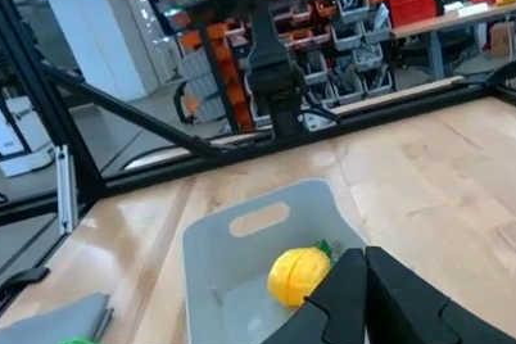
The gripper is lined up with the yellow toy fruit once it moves 2.8 cm left and 12.9 cm down.
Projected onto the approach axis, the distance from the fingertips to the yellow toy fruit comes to 21.4 cm.
